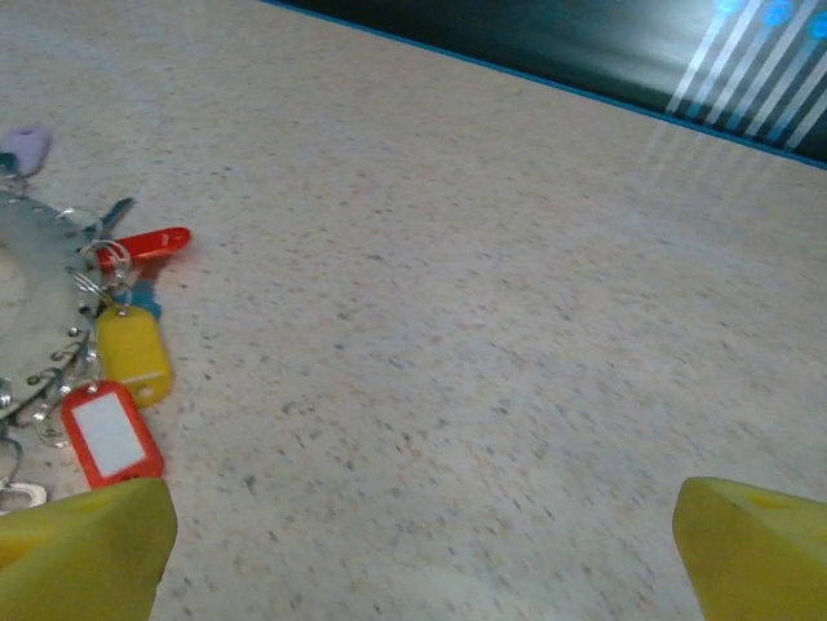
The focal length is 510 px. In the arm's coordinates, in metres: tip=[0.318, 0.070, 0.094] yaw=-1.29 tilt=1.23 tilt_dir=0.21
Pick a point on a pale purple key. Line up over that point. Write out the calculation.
Pale purple key: at (30, 142)
Going straight down, the gripper lands at: (376, 619)
Gap right in the picture: about -0.207 m
Gap up in the picture: about 0.225 m
Picture right, in the arm's axes = (cos(yaw), sin(yaw)) = (cos(-1.29), sin(-1.29)) = (0.277, -0.961)
Picture up, in the arm's axes = (-sin(yaw), cos(yaw)) = (0.961, 0.277)
Move = gap right * picture right + gap up * picture up = -0.207 * (0.277, -0.961) + 0.225 * (0.961, 0.277) = (0.159, 0.261) m
Goal = tip + move = (0.318, 0.070) + (0.159, 0.261) = (0.477, 0.331) m
Length of the move = sqrt(0.159^2 + 0.261^2) = 0.306 m
Lined up to begin with (within 0.02 m)? 0.306 >= 0.02, so no
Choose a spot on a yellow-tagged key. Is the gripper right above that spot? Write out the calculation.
Yellow-tagged key: at (131, 346)
Going straight down, the gripper lands at: (376, 619)
Gap right in the picture: about -0.102 m
Gap up in the picture: about 0.090 m
Picture right, in the arm's axes = (cos(yaw), sin(yaw)) = (cos(-1.29), sin(-1.29)) = (0.277, -0.961)
Picture up, in the arm's axes = (-sin(yaw), cos(yaw)) = (0.961, 0.277)
Move = gap right * picture right + gap up * picture up = -0.102 * (0.277, -0.961) + 0.090 * (0.961, 0.277) = (0.058, 0.123) m
Goal = tip + move = (0.318, 0.070) + (0.058, 0.123) = (0.376, 0.193) m
Length of the move = sqrt(0.058^2 + 0.123^2) = 0.136 m
Lined up (within 0.02 m)? 0.136 >= 0.02, so no
